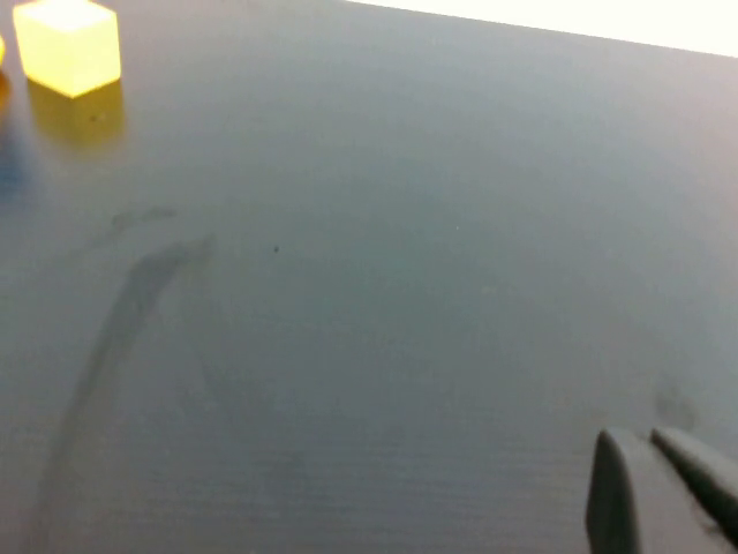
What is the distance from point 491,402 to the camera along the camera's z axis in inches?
9.91

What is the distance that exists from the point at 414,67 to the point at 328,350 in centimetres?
25.2

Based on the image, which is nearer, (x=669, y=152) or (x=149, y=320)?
(x=149, y=320)

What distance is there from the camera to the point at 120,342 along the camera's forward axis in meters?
0.26

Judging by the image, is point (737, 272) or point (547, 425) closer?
point (547, 425)

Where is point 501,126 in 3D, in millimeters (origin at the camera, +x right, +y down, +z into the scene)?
(82, -92, 406)

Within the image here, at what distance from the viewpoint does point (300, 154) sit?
36.5 centimetres

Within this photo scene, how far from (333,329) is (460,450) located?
0.07m

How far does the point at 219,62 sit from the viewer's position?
423 millimetres

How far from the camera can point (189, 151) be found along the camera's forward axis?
0.35 meters

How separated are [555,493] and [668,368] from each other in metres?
0.08

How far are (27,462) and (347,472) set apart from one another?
0.10 meters

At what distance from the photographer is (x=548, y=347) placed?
0.28 meters

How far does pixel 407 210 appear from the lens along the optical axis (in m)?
0.34

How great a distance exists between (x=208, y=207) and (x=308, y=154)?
0.225 ft

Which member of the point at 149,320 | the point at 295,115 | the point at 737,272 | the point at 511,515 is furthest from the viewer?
the point at 295,115

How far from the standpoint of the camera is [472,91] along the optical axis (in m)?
0.43

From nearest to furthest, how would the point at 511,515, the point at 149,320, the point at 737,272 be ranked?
the point at 511,515 < the point at 149,320 < the point at 737,272

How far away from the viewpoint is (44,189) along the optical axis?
0.32 m

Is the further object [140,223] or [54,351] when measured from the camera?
[140,223]

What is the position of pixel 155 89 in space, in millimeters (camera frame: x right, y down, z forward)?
(-112, -108, 386)

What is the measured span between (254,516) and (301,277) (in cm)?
11.2

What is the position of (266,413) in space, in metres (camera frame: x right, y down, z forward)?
(-0.032, 0.045, 0.243)
